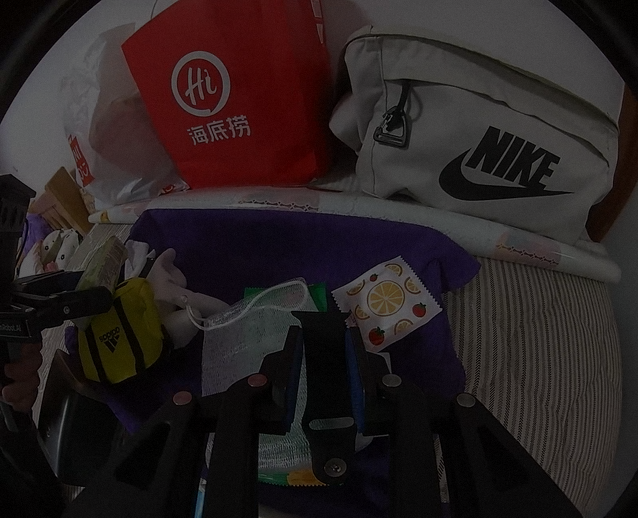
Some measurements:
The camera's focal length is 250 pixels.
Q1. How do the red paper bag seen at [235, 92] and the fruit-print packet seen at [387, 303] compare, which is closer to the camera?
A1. The fruit-print packet.

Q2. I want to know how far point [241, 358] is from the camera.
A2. 132 mm.

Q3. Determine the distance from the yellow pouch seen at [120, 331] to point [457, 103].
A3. 324 mm.

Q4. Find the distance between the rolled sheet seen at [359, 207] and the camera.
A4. 204 mm.

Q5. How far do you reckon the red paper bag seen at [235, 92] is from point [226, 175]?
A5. 123 mm.

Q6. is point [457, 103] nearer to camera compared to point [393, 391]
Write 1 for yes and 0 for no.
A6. 0

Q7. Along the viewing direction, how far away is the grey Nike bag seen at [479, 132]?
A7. 146 mm.

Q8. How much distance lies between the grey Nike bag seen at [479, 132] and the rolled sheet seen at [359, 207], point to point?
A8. 126 mm.

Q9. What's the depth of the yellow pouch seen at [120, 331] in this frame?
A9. 138 mm.

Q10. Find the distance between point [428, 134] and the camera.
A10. 169 mm.

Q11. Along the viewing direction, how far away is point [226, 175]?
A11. 292 mm.

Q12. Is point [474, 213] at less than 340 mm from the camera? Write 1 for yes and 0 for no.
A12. 1

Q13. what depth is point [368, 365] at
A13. 87 mm.

